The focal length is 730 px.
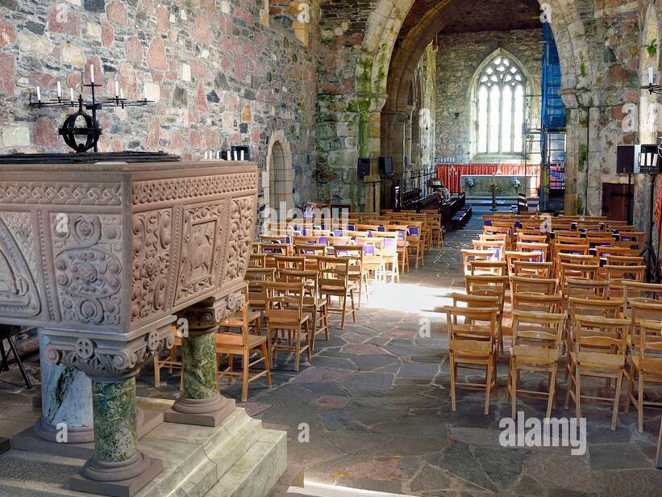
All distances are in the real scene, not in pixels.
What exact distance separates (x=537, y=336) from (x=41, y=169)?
4.26 metres

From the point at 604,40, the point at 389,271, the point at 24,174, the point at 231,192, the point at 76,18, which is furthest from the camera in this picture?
the point at 604,40

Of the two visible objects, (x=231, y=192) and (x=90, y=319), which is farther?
(x=231, y=192)

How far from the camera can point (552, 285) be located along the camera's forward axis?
7.56 meters

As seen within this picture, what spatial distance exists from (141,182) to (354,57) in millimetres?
14990

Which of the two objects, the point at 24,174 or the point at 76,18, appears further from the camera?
the point at 76,18

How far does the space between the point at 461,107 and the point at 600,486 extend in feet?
92.0

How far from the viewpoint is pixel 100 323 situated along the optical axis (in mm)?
2588

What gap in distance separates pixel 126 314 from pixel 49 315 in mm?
345

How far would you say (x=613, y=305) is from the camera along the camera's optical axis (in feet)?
18.3

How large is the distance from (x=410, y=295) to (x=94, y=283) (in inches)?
323

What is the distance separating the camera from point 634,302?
5228 mm

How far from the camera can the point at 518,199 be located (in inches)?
1004

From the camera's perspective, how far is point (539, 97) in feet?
98.7

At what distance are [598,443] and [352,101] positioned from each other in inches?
507

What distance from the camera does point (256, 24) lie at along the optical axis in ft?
42.7

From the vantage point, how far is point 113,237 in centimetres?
251

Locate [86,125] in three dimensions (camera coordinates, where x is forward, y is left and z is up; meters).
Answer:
(7.26, 2.47, 1.24)

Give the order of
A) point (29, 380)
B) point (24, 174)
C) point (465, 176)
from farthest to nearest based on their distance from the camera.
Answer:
point (465, 176), point (29, 380), point (24, 174)

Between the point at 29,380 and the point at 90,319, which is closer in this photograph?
the point at 90,319

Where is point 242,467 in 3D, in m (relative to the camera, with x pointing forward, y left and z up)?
(3.34, 0.41, -1.02)

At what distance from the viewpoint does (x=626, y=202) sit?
48.0ft

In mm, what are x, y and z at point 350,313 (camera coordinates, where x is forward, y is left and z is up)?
(9329, -245, -836)
